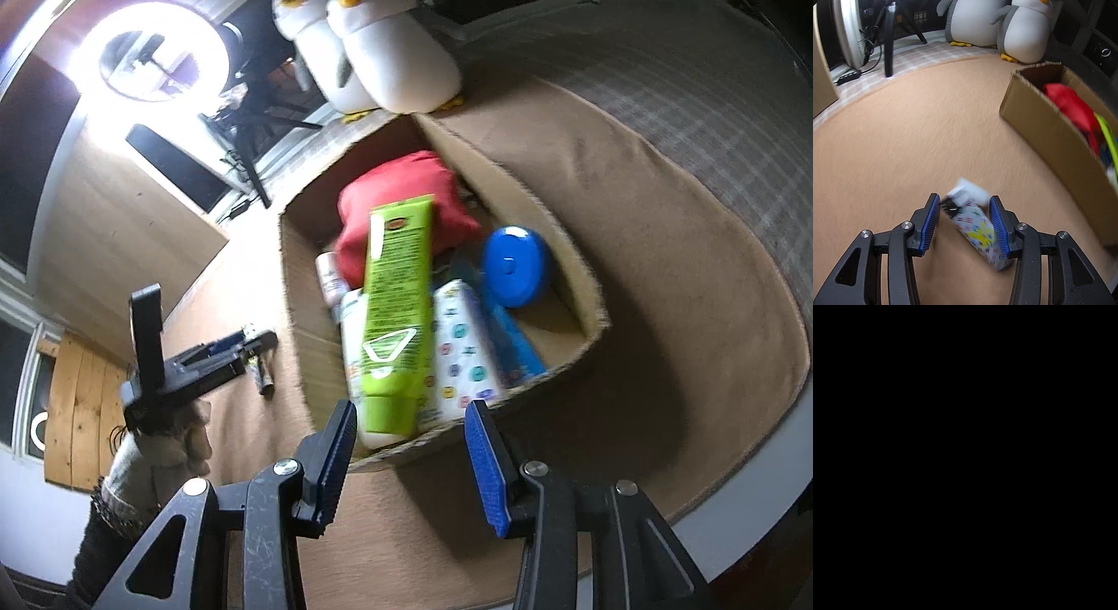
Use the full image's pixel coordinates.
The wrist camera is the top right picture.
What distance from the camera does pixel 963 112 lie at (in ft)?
0.590

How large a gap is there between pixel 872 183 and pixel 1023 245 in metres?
0.143

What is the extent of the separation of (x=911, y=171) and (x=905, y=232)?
2.91 inches

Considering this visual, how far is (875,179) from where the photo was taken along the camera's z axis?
0.127 m

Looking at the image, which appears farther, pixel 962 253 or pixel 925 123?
pixel 925 123

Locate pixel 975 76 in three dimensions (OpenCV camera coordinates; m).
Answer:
(0.018, -0.132, 0.227)

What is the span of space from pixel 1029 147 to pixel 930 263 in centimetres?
16.4

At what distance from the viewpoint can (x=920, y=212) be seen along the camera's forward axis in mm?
93

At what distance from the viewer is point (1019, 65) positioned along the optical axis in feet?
0.922

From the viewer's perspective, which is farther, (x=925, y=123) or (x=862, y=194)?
(x=925, y=123)

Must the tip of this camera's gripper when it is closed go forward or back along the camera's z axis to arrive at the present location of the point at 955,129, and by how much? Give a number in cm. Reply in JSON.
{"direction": "forward", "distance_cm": 3.7}

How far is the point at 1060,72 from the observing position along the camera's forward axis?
197mm

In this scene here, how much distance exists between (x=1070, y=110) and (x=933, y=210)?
7.49 inches

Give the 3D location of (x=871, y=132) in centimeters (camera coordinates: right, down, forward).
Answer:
(-11.9, -2.7, 15.4)

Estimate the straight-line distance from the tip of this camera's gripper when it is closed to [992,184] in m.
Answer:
0.031

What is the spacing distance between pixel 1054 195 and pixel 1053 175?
2.6 cm

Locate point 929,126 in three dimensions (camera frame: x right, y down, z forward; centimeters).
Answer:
(-4.1, -3.0, 16.4)

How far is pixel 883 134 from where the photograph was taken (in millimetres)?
154

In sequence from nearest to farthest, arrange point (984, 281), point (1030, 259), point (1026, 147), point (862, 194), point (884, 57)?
point (1030, 259) < point (984, 281) < point (862, 194) < point (1026, 147) < point (884, 57)

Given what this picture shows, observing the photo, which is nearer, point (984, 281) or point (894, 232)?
point (894, 232)

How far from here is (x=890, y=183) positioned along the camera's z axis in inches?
5.02

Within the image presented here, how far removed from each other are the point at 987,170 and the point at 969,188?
3.0 centimetres

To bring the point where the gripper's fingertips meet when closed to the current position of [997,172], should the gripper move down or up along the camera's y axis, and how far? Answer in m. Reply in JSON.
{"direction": "up", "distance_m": 0.021}

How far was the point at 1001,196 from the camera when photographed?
0.133 m

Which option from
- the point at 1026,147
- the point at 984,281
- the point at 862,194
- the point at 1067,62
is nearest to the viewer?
the point at 984,281

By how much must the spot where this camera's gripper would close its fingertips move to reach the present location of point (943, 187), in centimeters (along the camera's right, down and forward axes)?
(-1.9, -0.9, 0.3)

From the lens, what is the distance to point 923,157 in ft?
0.475
